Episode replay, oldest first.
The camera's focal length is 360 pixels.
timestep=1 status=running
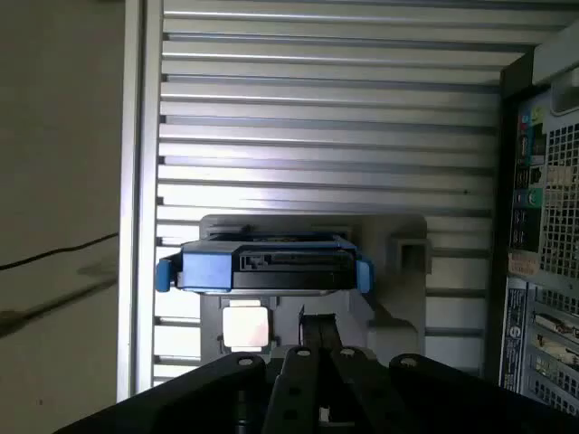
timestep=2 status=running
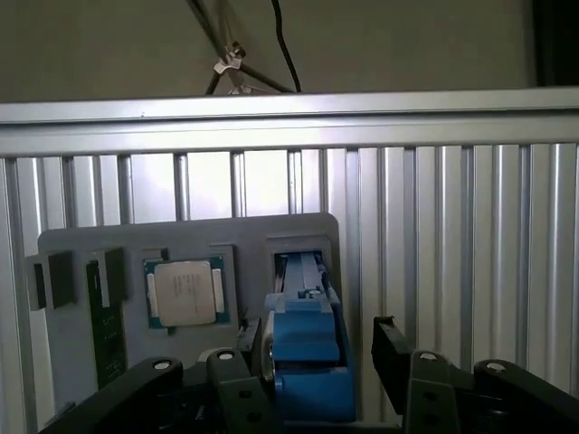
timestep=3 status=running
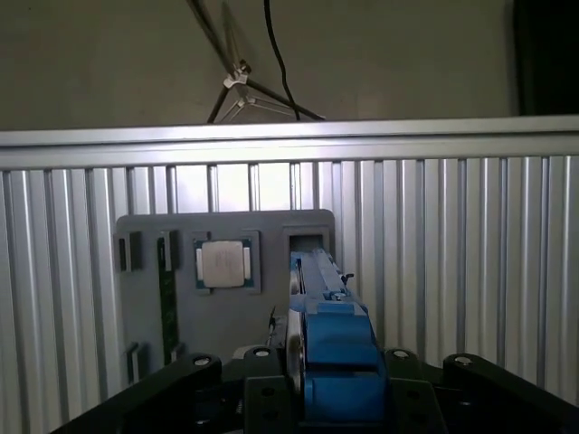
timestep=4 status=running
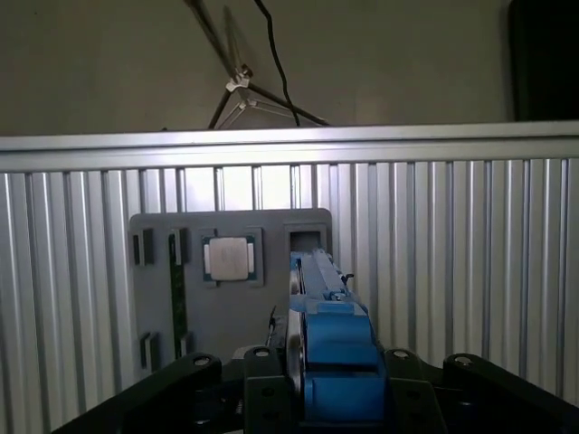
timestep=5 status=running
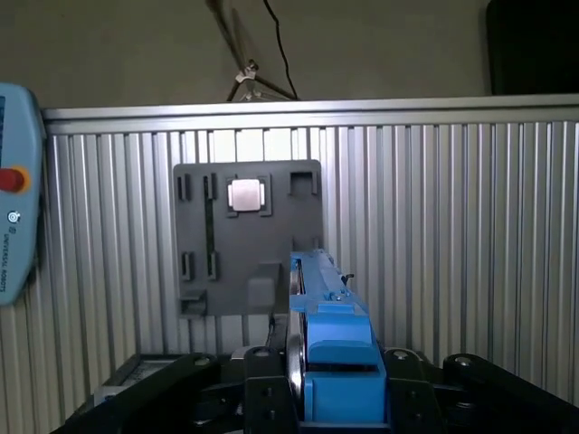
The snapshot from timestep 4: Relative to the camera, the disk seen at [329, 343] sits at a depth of 10.1 cm.
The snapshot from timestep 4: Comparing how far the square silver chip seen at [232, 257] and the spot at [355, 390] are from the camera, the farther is the square silver chip seen at [232, 257].
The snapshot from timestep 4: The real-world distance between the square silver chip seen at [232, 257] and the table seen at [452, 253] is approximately 23.0 cm.
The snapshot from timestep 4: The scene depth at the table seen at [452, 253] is 37.2 cm.
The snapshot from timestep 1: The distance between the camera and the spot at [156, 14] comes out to 34.2 cm.
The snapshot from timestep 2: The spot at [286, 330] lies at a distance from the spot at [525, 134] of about 24.5 cm.
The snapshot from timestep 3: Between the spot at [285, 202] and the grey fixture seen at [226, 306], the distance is 11.4 cm.
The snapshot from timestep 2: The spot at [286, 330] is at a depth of 8.5 cm.
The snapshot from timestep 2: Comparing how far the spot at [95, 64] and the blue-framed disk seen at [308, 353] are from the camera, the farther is the spot at [95, 64].
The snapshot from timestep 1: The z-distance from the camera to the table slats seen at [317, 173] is 34.3 cm.
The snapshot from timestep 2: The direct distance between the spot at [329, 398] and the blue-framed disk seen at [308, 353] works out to 1.4 cm.
